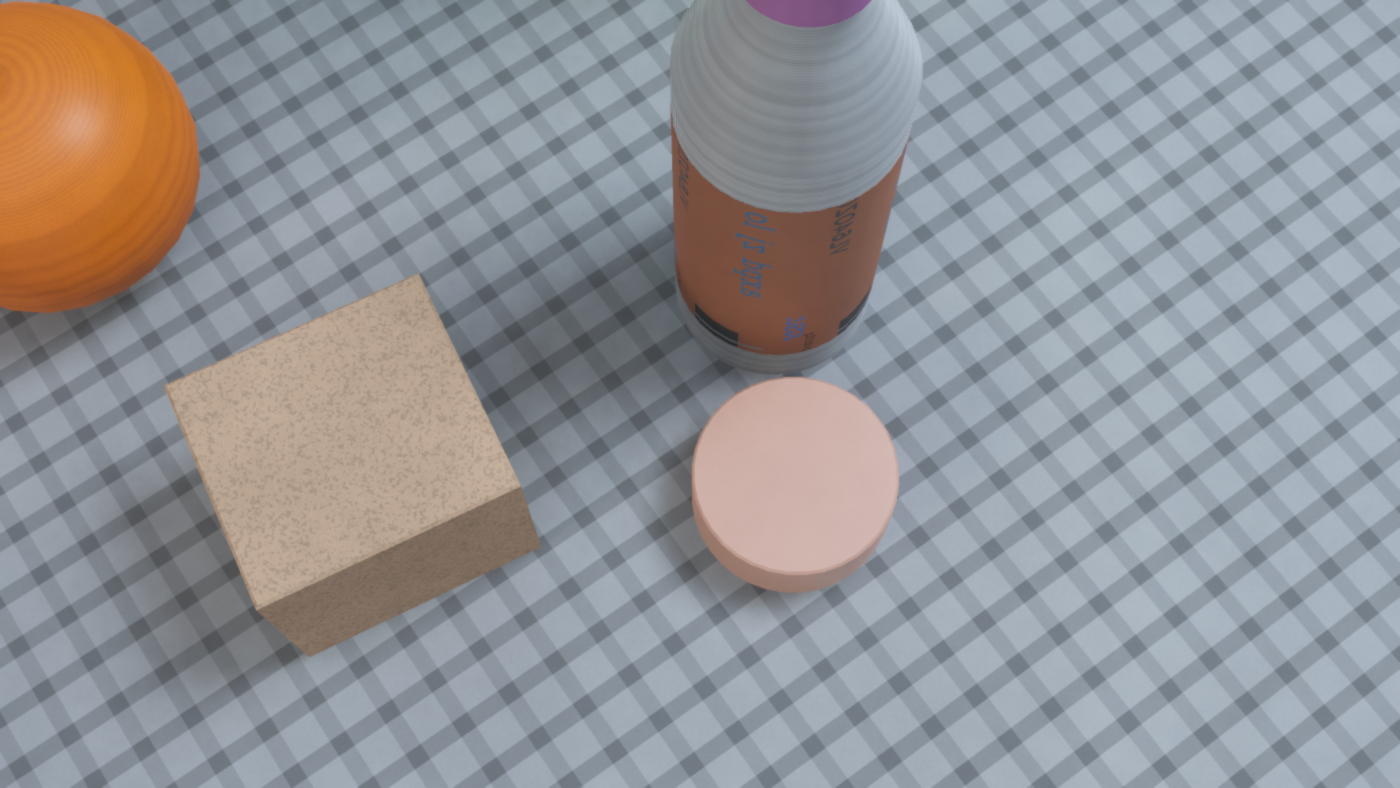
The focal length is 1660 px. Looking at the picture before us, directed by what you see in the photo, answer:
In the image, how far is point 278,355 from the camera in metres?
0.393

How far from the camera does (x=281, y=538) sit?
1.239 ft

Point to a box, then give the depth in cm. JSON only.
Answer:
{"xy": [353, 467], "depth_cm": 38.3}

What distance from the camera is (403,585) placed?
16.05 inches

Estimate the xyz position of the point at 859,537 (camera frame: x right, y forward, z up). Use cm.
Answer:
(4.0, 41.5, -3.6)

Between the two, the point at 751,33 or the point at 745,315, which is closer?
the point at 751,33

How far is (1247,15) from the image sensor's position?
0.491m

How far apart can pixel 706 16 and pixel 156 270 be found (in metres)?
0.203

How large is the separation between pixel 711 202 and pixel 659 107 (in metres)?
0.119

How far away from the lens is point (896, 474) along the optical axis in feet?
1.381

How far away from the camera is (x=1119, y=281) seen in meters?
0.462

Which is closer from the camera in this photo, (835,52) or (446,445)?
(835,52)

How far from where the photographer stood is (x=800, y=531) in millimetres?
416

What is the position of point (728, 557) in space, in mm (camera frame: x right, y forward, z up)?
(7, 421, -42)

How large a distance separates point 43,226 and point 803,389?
19.2cm

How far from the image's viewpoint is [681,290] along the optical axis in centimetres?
44.0

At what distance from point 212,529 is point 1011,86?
257 mm

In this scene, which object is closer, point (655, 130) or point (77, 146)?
point (77, 146)
